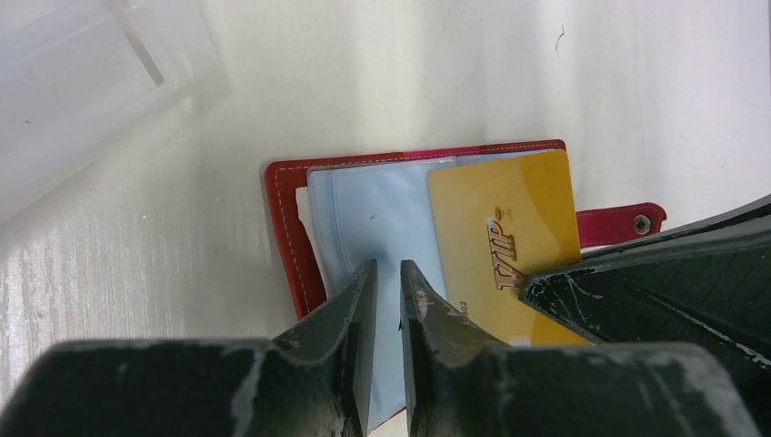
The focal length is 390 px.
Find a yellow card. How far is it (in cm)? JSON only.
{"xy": [502, 200], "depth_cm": 14.9}
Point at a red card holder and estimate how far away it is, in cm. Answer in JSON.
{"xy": [616, 225], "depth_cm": 19.1}
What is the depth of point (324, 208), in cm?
14.4
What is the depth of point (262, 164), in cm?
13.5
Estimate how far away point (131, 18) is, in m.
0.115
